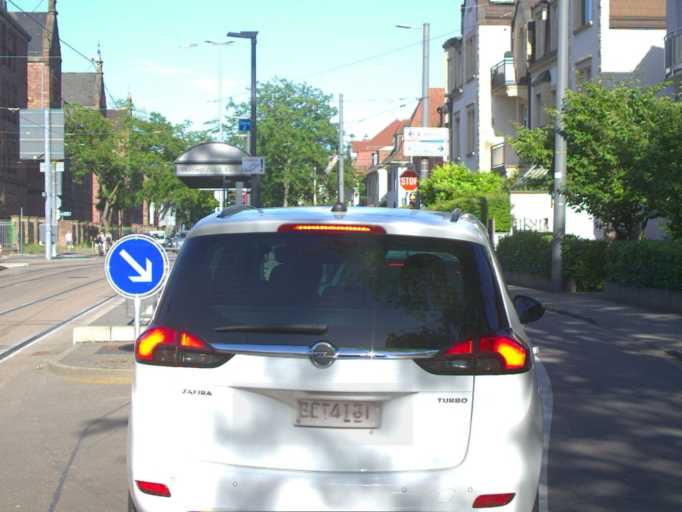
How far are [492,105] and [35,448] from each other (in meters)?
58.5

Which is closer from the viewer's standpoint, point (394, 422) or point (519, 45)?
point (394, 422)

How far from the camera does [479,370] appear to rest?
5878 mm

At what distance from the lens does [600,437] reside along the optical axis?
11425 mm

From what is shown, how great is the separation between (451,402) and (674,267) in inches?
863

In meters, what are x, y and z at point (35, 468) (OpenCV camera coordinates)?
(-1.93, 1.34, 9.22)

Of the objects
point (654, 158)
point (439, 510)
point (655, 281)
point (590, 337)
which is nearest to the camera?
point (439, 510)

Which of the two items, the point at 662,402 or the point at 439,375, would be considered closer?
the point at 439,375

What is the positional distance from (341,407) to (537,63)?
202ft

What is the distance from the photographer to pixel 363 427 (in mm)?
5842

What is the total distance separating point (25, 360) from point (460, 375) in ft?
39.1

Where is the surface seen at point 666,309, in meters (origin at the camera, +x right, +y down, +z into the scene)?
(5.98, 0.98, 26.89)

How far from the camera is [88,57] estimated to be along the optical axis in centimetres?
3441

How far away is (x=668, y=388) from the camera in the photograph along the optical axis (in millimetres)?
14864

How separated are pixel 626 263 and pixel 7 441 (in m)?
21.6

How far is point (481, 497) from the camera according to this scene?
578 cm

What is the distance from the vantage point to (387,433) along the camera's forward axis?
19.4 ft

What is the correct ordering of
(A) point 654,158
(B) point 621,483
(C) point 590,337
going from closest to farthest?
(B) point 621,483 < (C) point 590,337 < (A) point 654,158

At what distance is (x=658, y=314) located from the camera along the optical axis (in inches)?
1021

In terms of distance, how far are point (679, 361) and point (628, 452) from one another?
794cm

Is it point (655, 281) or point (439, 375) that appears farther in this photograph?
point (655, 281)

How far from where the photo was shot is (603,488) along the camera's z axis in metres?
9.14

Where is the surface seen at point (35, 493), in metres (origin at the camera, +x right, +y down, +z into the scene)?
(-1.80, 1.38, 8.57)
